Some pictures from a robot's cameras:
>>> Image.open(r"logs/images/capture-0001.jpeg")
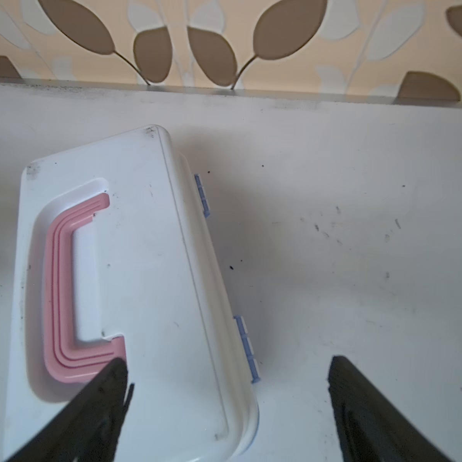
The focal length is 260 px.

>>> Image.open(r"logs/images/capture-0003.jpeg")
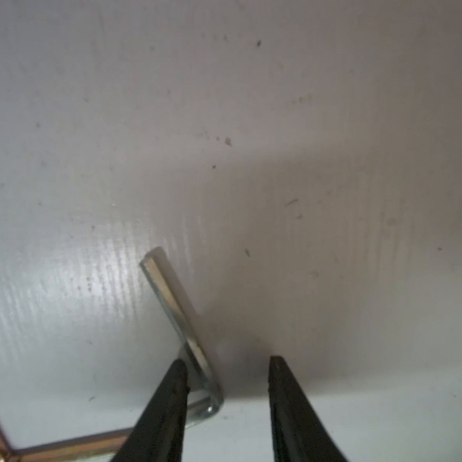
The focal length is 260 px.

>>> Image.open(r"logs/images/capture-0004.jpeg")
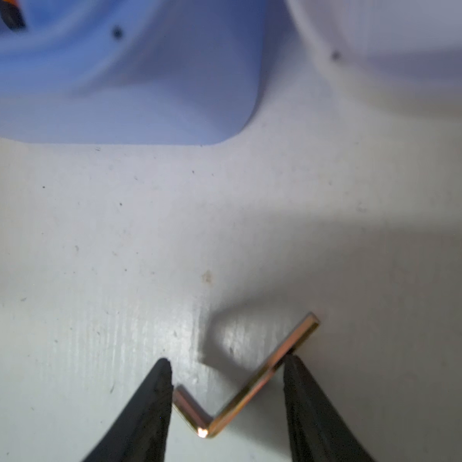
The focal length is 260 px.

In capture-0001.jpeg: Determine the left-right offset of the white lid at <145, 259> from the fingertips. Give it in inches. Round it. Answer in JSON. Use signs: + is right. {"right_in": -2}
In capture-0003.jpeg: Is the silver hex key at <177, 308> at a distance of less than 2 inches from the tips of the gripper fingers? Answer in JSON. {"result": true}
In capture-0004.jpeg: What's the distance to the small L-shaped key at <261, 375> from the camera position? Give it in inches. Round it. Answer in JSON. {"result_in": 4}
